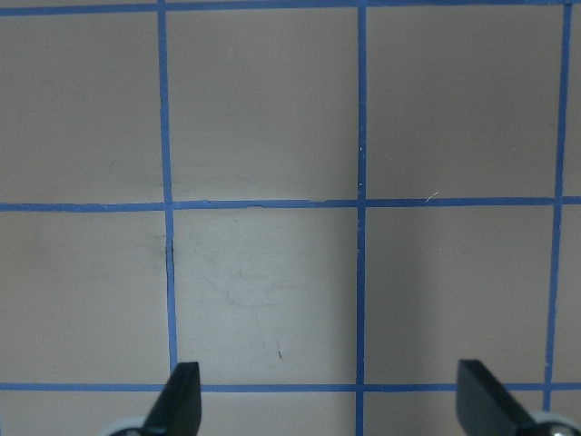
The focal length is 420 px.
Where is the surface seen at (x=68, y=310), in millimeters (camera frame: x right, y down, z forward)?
(-290, 119, 539)

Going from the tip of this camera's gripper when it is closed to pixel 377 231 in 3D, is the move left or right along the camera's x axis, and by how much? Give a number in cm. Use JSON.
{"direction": "right", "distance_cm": 9.1}

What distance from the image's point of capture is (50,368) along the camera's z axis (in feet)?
1.79

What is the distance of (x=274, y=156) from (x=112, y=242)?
0.762 feet

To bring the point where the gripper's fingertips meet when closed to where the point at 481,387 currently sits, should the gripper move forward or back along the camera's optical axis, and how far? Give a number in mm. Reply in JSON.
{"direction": "back", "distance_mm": 34}

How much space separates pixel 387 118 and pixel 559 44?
0.22 metres

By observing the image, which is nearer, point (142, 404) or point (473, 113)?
point (473, 113)

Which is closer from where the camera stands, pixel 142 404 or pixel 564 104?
pixel 564 104

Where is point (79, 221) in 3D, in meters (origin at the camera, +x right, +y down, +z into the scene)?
(-0.271, 0.005, 0.528)

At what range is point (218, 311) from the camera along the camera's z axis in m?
0.54

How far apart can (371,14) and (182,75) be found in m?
0.24

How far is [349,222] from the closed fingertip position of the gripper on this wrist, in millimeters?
370

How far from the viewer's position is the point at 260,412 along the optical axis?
0.55 metres

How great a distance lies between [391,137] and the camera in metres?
0.51

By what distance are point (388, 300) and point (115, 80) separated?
433mm

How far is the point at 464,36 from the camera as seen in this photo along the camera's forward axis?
1.639ft

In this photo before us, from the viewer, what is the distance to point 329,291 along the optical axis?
530 mm

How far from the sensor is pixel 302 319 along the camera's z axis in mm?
534

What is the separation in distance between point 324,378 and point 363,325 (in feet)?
0.28

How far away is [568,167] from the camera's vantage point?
0.51 m

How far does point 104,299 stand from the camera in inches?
21.12

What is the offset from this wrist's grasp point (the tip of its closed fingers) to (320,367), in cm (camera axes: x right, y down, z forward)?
(2.2, 13.4, 37.9)

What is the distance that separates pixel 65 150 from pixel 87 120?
4.7 cm

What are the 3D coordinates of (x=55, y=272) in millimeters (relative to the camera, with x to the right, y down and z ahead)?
(-304, 71, 535)
